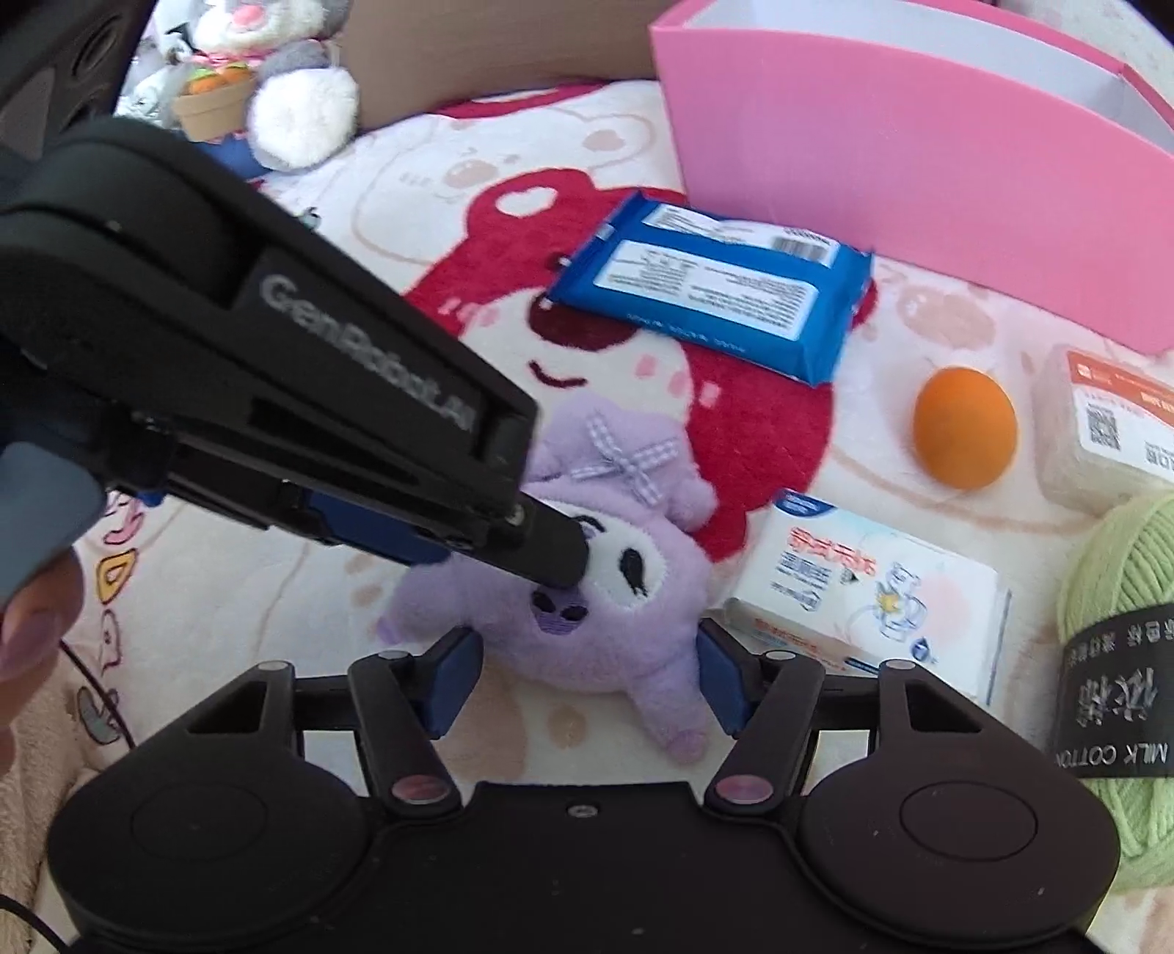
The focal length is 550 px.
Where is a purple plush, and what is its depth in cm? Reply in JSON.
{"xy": [613, 468], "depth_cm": 16.2}
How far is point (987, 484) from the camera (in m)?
0.147
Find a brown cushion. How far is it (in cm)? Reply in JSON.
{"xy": [413, 57], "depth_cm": 36.6}
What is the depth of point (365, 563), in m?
0.194
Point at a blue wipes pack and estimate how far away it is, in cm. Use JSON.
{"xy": [772, 296], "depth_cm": 19.1}
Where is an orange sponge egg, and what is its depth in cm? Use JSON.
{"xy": [963, 419], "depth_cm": 14.5}
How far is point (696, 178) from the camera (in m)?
0.226
